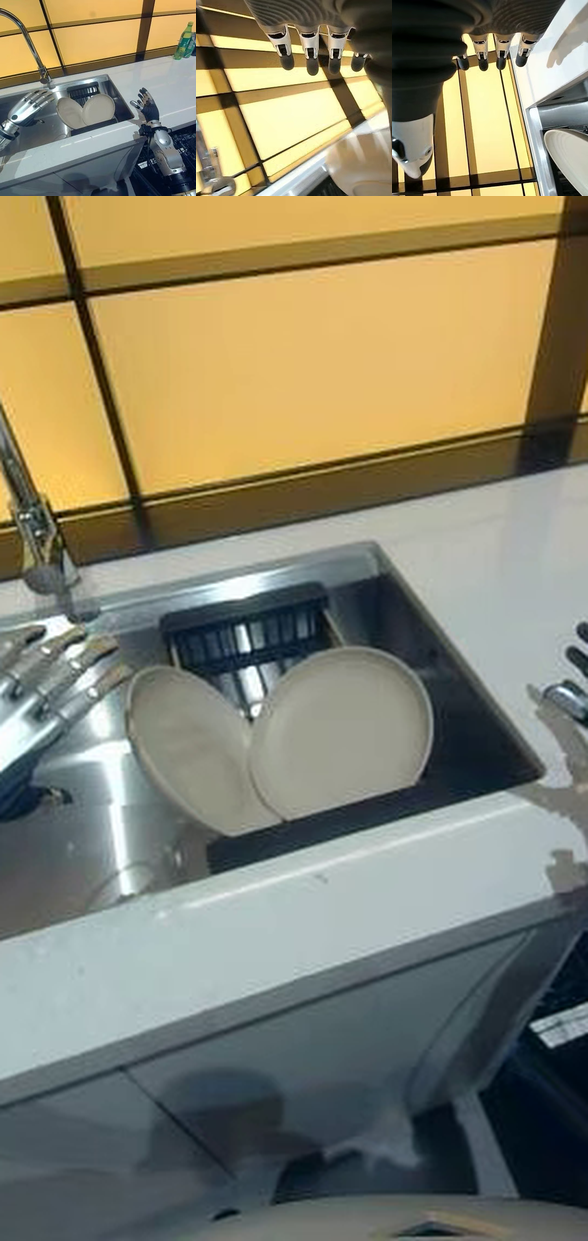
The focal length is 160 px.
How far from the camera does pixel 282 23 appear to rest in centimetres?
10.0

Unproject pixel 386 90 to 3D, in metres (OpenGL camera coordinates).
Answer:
(0.039, 0.003, -0.062)

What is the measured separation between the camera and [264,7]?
8.9 centimetres

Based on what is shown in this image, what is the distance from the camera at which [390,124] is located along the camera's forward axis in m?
0.066

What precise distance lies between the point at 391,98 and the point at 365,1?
1.49 inches

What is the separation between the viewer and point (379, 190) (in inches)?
5.79

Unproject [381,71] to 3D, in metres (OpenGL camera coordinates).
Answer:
(0.041, 0.012, -0.069)

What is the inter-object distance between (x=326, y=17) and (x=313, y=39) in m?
0.035

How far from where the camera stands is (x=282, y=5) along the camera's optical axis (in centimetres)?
8.4

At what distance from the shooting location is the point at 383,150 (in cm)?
14.6

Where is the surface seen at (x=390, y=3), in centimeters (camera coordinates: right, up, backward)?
(3.3, 3.3, -5.1)

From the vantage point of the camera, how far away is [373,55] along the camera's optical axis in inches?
2.55

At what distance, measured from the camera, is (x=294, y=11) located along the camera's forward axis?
0.086 meters

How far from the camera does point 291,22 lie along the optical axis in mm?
94
